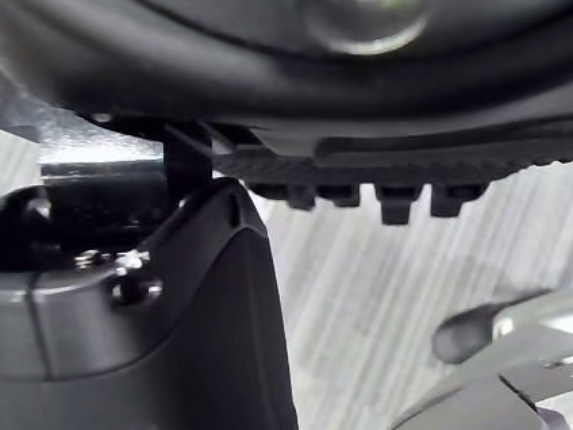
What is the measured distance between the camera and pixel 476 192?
91 millimetres

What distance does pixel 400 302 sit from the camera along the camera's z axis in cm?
57.7

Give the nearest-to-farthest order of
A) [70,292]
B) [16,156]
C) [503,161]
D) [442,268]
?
1. [70,292]
2. [503,161]
3. [442,268]
4. [16,156]

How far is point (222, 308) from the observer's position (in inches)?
2.48

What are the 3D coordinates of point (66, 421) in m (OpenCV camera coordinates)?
(-0.025, 0.024, 0.048)

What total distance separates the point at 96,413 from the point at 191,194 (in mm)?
31

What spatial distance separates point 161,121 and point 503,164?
0.060 metres

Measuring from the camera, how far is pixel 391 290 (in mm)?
582

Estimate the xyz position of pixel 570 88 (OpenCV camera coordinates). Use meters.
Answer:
(0.038, -0.017, 0.051)

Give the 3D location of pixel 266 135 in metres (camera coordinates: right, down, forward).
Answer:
(-0.003, -0.012, 0.063)

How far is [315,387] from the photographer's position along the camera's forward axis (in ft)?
2.002

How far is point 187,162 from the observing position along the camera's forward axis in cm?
6.4

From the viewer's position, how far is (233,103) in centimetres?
5.4

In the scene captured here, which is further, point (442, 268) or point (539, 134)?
point (442, 268)

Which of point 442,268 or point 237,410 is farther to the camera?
point 442,268

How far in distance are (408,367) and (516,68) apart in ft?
1.943

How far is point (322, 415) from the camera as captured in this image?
604mm

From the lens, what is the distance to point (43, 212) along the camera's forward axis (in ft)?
0.204

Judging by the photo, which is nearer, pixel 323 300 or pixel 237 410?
pixel 237 410

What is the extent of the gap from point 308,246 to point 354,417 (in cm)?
26.6

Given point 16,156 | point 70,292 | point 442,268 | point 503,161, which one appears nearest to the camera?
point 70,292

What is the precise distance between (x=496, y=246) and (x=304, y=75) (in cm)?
58.3

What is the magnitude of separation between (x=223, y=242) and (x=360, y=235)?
1.808 feet
